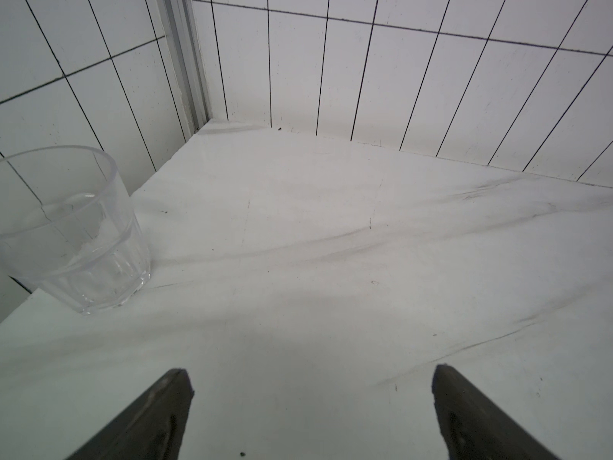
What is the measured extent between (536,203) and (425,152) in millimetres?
148

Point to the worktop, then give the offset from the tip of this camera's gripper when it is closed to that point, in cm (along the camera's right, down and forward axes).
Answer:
(320, 239), offset (1.6, -4.2, 15.8)

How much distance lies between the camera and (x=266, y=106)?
1.345 feet

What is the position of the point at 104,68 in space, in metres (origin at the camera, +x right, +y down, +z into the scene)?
(-0.232, -0.174, 0.291)

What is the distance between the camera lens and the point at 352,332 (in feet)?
0.637

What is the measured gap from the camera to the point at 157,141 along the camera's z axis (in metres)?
0.365

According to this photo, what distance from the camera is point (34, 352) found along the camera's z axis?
166mm

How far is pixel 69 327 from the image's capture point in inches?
7.01

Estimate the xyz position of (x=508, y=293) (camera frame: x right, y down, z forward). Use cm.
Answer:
(17.7, 5.2, 23.0)

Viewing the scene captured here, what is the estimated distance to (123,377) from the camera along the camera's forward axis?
16.1 cm

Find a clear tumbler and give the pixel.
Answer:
(42,230)

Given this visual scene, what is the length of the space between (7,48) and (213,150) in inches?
7.41

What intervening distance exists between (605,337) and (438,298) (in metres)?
0.130

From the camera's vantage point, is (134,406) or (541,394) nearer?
(134,406)

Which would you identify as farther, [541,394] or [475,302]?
[475,302]

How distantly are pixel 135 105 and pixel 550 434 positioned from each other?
1.620 ft

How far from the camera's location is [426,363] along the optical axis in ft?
0.604

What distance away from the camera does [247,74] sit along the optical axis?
15.44 inches

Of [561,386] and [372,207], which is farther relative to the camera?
[372,207]
